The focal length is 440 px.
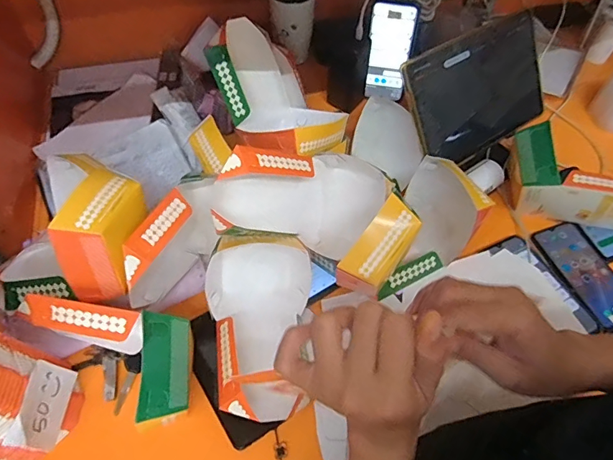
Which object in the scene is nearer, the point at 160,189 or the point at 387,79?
the point at 160,189

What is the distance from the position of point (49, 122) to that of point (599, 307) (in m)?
0.903

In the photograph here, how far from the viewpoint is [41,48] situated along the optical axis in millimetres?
819

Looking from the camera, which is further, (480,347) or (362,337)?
(480,347)

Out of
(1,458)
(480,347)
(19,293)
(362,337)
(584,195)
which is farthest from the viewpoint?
(584,195)

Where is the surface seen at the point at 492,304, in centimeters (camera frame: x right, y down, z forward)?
(11.4, 4.5, 26.7)

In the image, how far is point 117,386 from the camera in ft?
1.723

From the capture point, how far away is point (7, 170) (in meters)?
0.643

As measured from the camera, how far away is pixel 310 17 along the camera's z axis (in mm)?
810

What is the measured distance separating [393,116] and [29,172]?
56.8 centimetres

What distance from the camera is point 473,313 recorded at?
0.264 metres

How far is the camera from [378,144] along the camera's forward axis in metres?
0.705

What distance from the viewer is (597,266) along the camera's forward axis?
60.9cm

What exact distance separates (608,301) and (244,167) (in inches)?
20.08

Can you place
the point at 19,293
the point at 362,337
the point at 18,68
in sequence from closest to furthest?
1. the point at 362,337
2. the point at 19,293
3. the point at 18,68

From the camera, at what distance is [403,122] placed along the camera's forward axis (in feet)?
2.282

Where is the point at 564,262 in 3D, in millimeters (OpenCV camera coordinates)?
(367, 47, 617)

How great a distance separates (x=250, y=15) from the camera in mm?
906

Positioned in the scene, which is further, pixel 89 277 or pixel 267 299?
pixel 267 299

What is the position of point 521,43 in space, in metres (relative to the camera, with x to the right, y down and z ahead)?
(0.326, -0.282, 0.667)

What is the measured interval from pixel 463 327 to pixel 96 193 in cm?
39.9

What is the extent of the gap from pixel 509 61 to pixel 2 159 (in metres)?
0.761

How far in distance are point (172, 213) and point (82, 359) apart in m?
0.213
